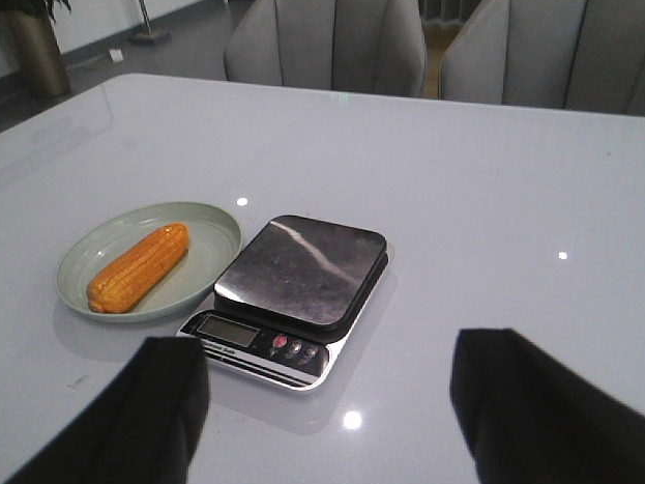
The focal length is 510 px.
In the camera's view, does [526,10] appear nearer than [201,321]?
No

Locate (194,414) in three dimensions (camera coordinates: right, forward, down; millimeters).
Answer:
(-24, 97, 32)

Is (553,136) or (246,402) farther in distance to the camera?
(553,136)

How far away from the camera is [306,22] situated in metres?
1.22

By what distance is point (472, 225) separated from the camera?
0.59 metres

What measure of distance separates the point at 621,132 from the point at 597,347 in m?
0.44

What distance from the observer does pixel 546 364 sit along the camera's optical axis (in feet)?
0.31

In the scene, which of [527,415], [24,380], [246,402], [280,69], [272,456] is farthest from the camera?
[280,69]

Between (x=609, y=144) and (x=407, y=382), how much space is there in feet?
1.67

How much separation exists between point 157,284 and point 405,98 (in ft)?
1.90

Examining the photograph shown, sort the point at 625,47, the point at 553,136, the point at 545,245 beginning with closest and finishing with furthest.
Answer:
the point at 545,245 → the point at 553,136 → the point at 625,47

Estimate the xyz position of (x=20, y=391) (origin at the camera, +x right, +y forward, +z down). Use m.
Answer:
(-0.264, 0.449, 0.130)

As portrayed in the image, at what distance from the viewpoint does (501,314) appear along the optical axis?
477 millimetres

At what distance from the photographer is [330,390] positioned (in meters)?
0.42

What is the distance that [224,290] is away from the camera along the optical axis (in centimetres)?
47.5

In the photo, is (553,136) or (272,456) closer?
(272,456)

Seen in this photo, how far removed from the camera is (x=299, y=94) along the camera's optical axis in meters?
0.97

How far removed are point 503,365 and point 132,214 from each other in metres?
0.59

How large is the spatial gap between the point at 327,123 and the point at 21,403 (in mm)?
599

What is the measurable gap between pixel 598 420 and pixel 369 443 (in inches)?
13.03

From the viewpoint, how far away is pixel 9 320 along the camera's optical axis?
1.718ft

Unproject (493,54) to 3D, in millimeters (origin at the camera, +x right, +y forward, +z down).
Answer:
(354, 1060, -389)

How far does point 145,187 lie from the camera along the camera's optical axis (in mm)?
729
